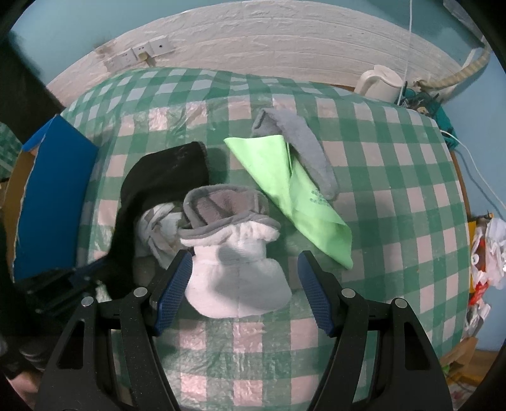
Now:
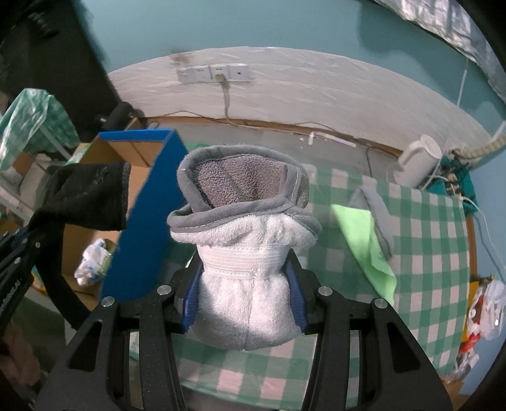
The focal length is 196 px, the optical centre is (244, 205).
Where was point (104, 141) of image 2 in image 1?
[27, 152]
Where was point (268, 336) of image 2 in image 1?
moved
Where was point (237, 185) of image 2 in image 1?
moved
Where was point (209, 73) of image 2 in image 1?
[133, 55]
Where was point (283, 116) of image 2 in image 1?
hidden
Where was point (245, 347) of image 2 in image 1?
moved
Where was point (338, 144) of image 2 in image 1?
hidden
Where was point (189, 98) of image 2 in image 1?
hidden
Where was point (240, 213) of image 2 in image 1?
moved
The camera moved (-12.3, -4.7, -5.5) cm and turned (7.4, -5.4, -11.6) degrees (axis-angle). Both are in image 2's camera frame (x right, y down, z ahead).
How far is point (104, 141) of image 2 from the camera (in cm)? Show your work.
Match in image 1: (27, 152)
Lens distortion: too large to triangulate
Depth ≈ 33.0 cm
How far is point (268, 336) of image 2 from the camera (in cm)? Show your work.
Match in image 1: it moved, so can't triangulate
Depth ≈ 8.2 cm
